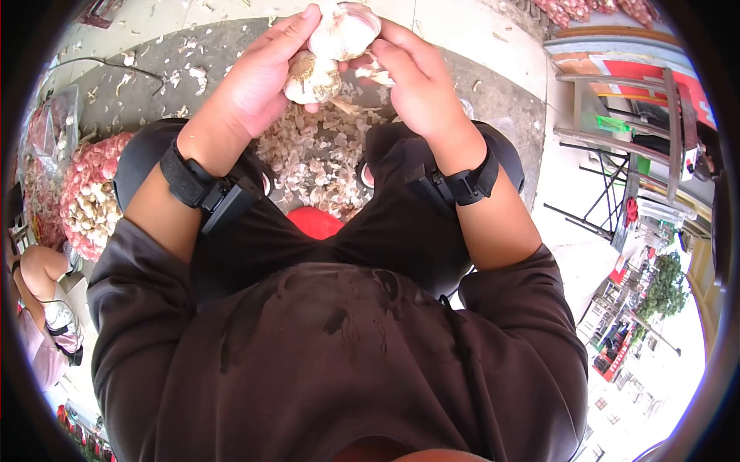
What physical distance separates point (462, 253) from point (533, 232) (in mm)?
112

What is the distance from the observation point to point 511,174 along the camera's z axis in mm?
282

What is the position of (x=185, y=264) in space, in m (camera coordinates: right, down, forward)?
(-0.191, 0.036, 0.189)

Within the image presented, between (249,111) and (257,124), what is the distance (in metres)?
0.020

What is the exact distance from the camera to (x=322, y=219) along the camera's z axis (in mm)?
694

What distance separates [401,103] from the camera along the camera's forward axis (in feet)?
0.558

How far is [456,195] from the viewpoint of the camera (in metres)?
0.232

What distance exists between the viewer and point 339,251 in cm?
39.2

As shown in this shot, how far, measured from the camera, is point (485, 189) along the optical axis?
0.203 meters

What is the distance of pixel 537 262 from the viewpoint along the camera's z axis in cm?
24.8

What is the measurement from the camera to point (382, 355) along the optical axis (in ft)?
0.484

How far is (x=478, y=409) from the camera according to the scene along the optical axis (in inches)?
4.56

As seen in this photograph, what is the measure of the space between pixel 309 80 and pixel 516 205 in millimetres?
249

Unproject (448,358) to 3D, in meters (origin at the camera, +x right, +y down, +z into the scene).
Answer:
(0.062, 0.101, 0.158)

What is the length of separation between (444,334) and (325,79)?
0.239m

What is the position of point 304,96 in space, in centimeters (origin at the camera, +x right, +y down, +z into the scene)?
(-5.5, -11.4, 17.5)
